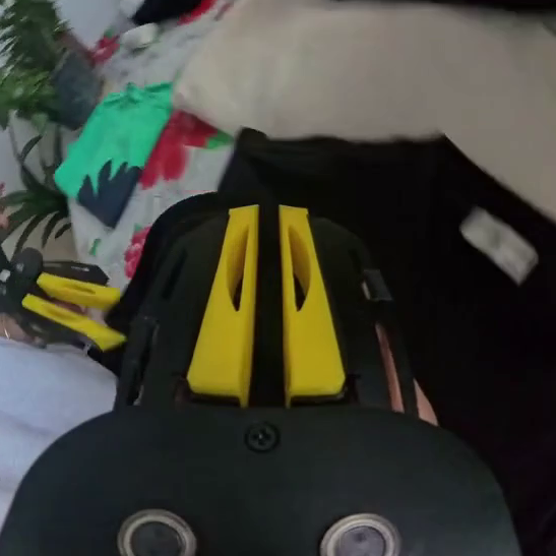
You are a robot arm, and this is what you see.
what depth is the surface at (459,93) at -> Approx. 16.0 cm
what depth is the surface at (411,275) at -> Approx. 18.1 cm
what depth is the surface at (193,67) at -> Approx. 27.4 cm
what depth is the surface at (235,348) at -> Approx. 7.1 cm
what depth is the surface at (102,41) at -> Approx. 60.5 cm
